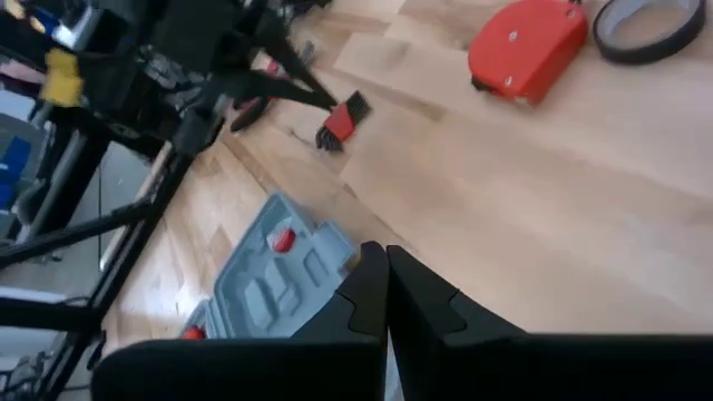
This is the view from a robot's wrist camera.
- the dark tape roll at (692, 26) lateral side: right
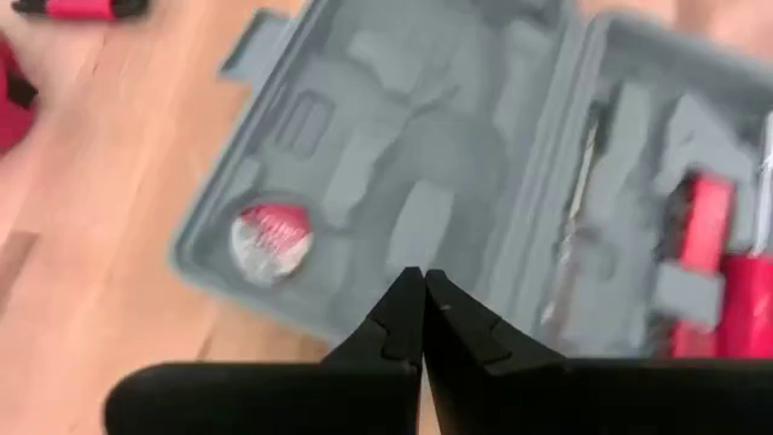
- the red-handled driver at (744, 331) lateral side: right
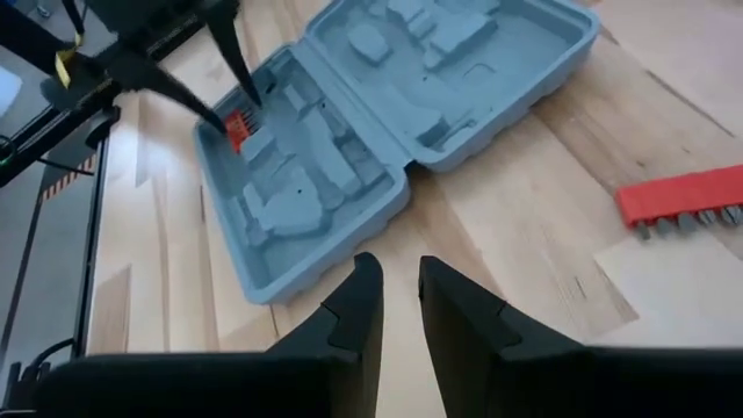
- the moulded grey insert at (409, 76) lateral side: right
